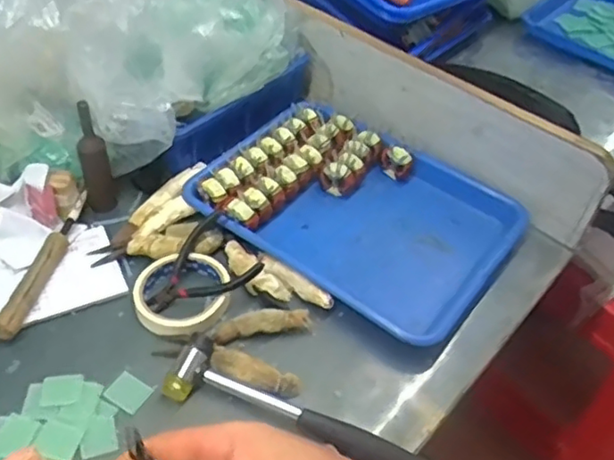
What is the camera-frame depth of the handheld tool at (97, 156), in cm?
68.8
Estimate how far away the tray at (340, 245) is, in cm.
72.1
